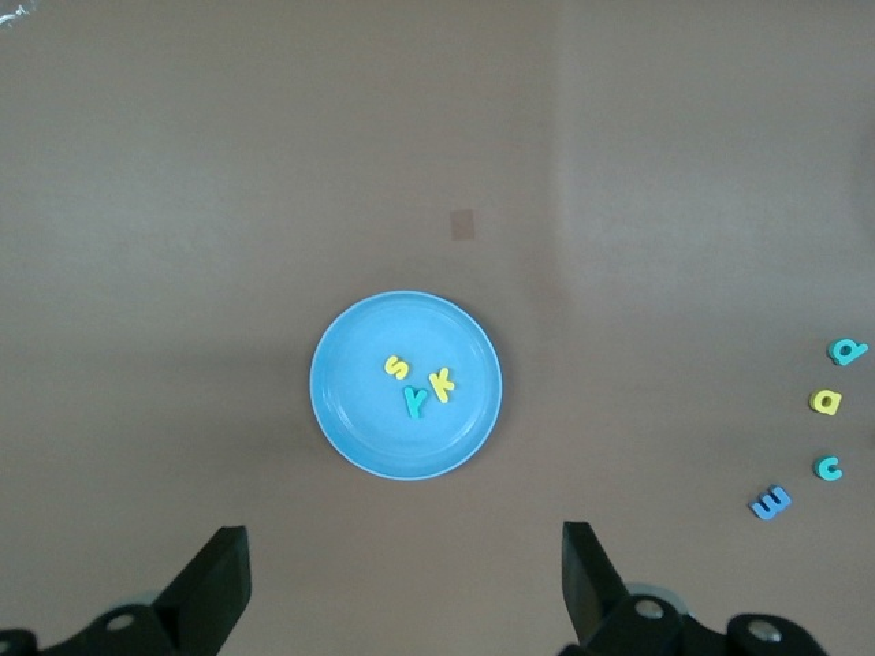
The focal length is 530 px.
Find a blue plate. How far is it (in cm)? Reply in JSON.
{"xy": [362, 406], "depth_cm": 56.5}
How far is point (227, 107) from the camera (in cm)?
54.5
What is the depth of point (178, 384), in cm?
58.0
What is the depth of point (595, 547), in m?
0.132
